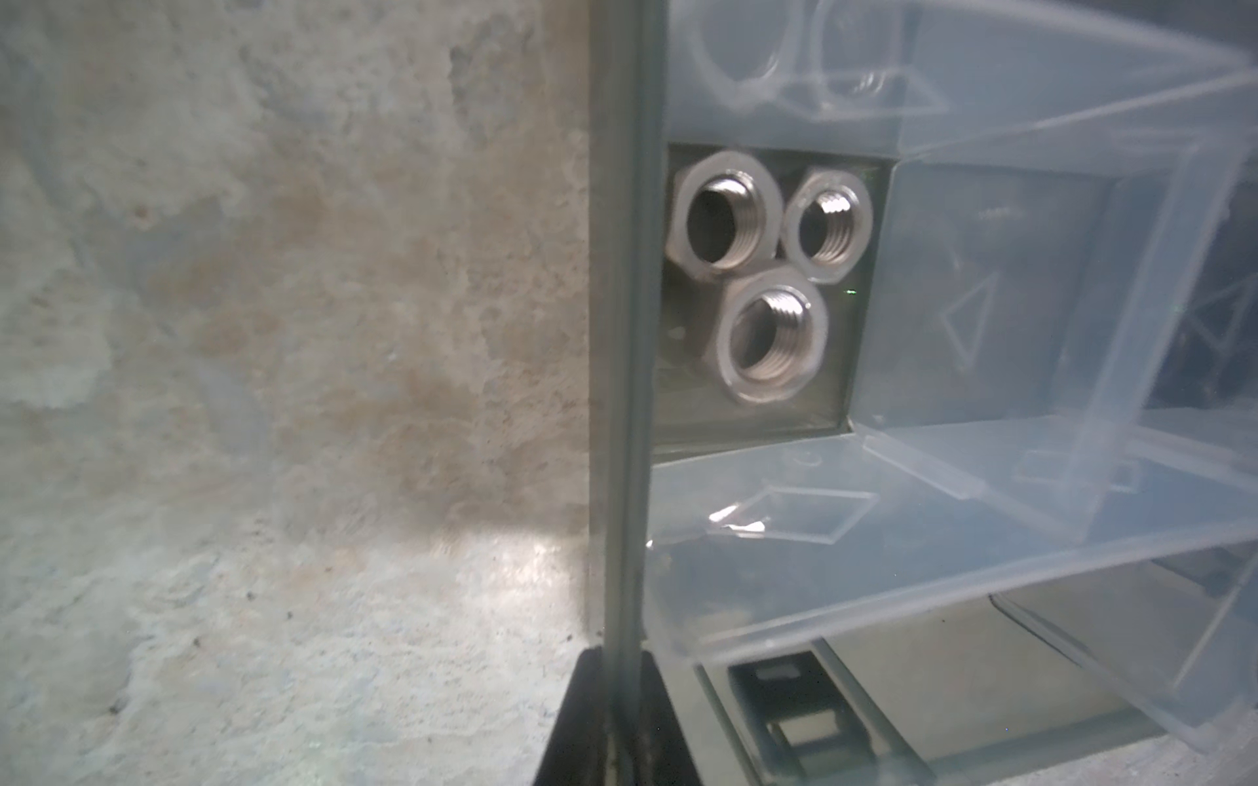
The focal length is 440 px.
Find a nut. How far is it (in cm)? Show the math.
Pixel: (832, 189)
Endpoints: (790, 199), (865, 249)
Size in pixels = √((865 − 790)² + (249 − 199)²) = 90 px
Real size ≈ 2.2 cm
Distance from the camera = focal length × real size / size in pixels = 440 × 2.2 / 90 = 10.8 cm
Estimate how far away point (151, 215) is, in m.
0.081
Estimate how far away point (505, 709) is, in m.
0.131
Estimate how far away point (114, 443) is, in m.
0.090
